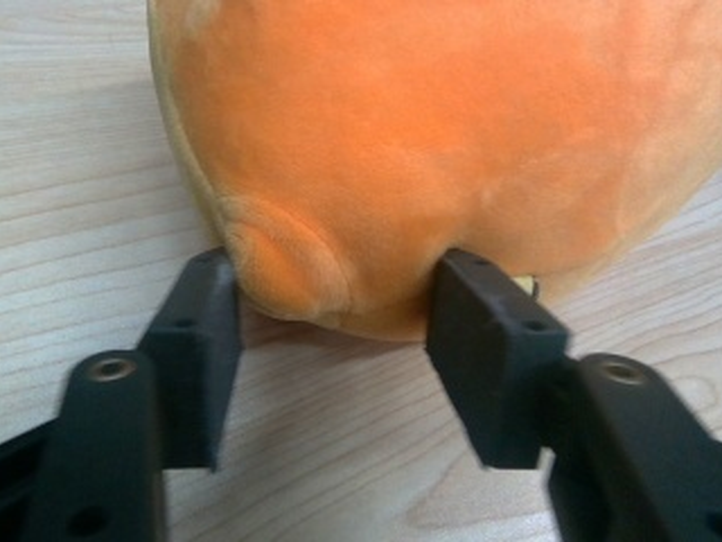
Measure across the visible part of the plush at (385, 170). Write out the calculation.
Physical size: about 11.4 cm
Opposite edges: (190, 170), (714, 170)
Size in the image = 714 - 190 = 524 px
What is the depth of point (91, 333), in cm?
14.1
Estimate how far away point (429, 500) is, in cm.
12.3
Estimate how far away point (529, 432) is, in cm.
7.3
